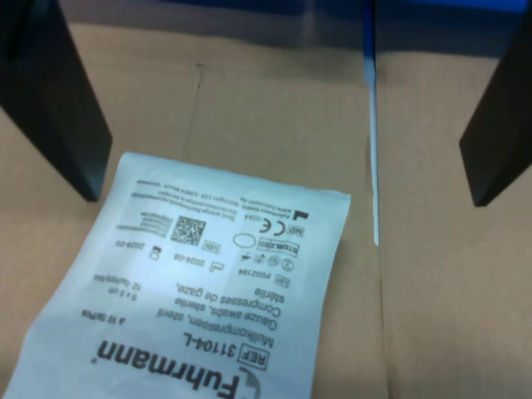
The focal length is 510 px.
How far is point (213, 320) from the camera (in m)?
0.131
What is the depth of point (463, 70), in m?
0.229
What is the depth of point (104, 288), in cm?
13.5
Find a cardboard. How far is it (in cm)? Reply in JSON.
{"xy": [270, 112], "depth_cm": 21.1}
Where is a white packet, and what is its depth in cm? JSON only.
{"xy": [189, 297], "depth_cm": 13.5}
